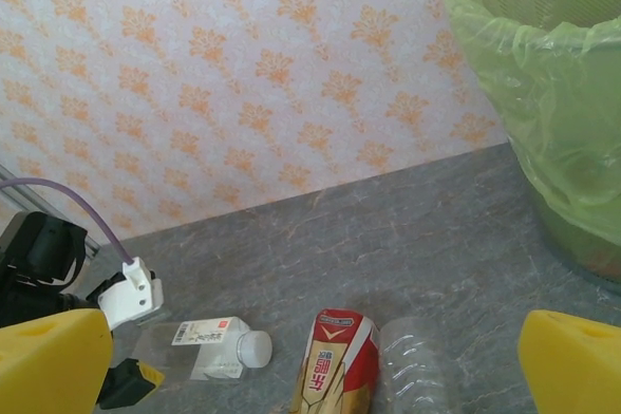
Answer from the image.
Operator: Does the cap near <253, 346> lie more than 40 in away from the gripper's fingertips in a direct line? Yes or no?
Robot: No
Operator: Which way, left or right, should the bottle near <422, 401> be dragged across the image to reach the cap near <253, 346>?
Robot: left
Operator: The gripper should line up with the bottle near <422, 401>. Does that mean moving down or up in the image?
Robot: down
